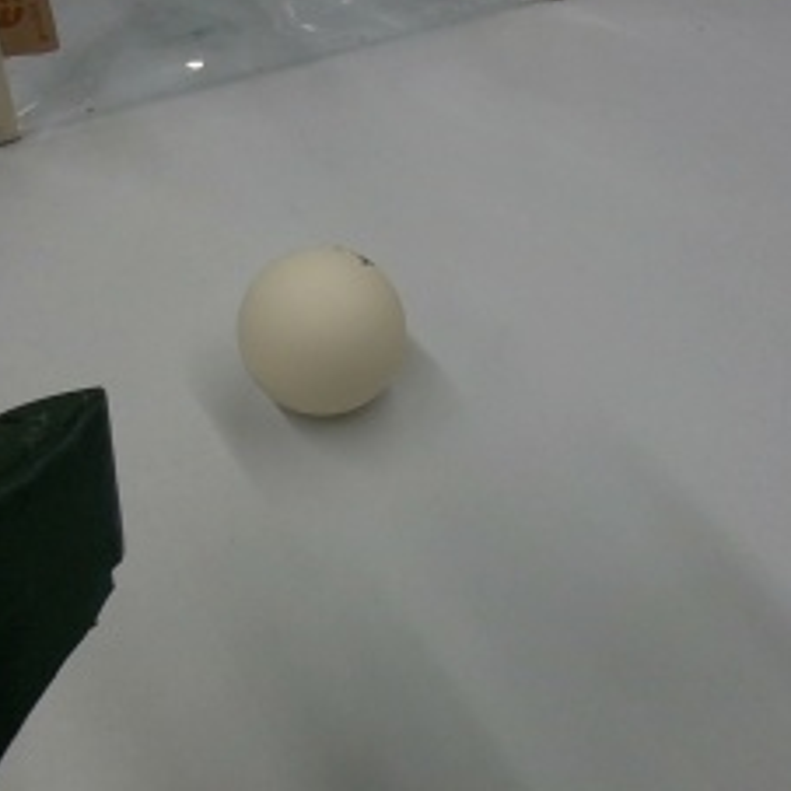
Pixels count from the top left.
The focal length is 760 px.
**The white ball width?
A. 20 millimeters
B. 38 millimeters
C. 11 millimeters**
B

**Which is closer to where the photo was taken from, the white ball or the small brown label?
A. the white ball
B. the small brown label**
A

